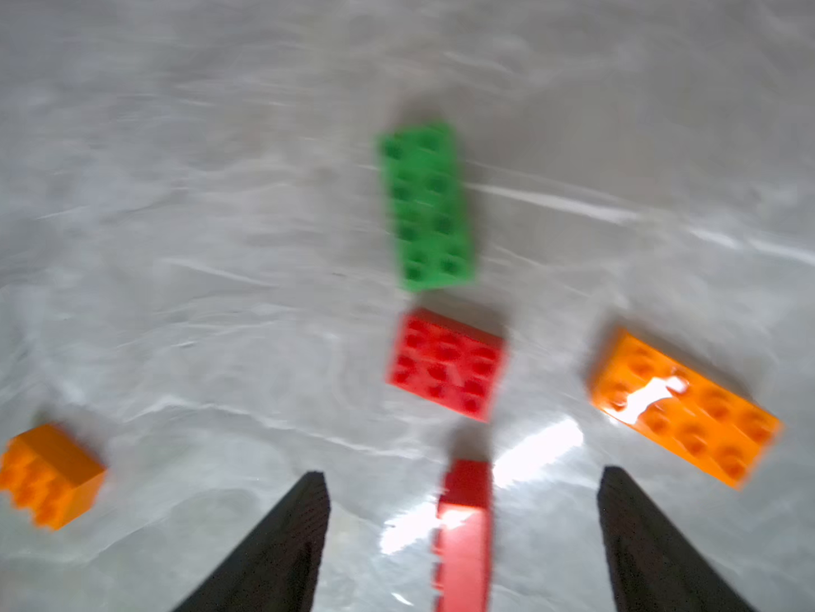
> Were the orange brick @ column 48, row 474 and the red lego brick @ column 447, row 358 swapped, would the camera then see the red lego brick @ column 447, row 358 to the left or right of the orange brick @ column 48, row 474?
Left
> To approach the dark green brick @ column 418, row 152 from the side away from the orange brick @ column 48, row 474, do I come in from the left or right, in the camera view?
Right
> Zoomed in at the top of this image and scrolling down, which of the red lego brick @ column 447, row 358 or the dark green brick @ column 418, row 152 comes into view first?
The dark green brick
